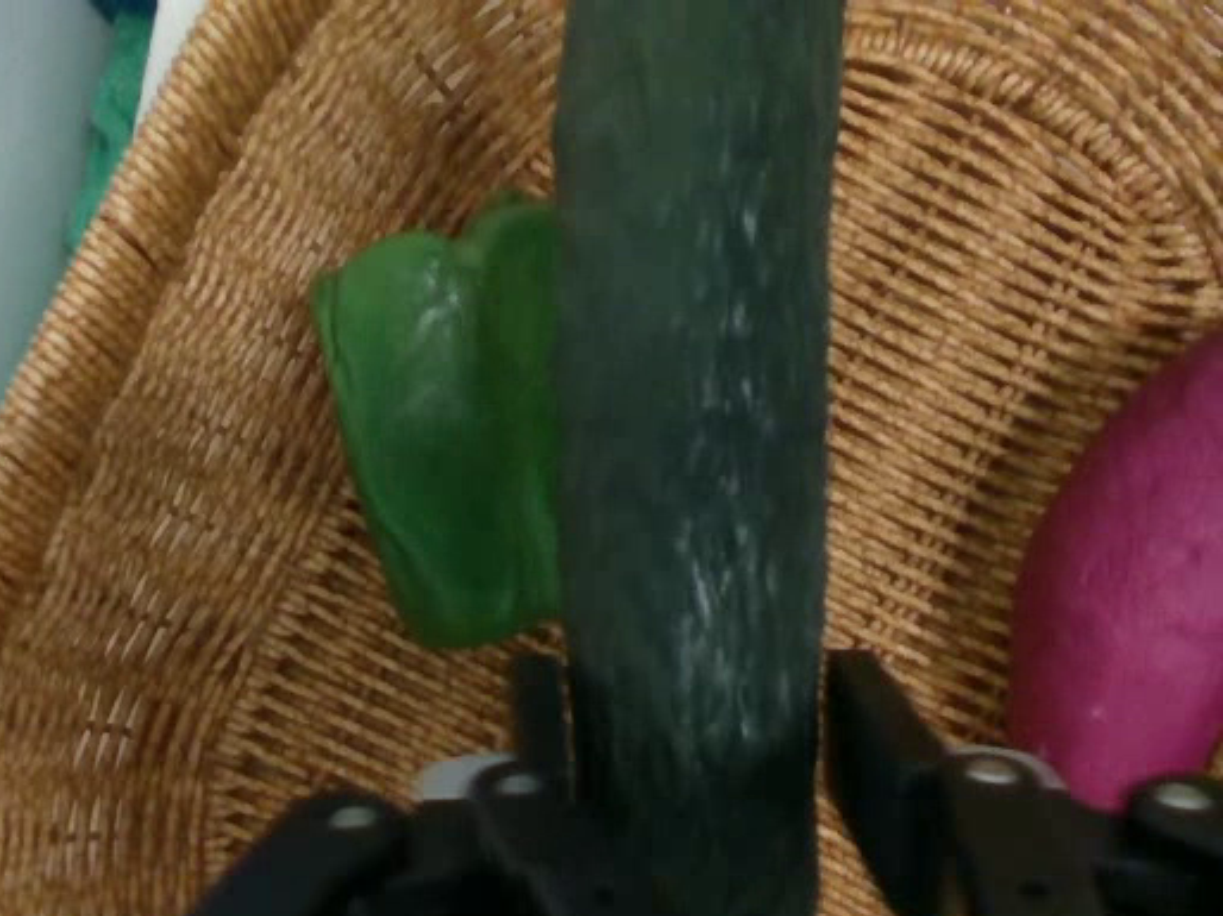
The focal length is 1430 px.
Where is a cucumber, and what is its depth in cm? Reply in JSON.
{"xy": [700, 453], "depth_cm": 16.2}
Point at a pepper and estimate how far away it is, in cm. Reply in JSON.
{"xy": [441, 453], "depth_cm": 28.0}
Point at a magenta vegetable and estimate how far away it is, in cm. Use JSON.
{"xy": [1119, 610], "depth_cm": 25.6}
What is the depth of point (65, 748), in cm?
30.6
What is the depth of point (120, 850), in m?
0.309
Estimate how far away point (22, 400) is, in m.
0.287
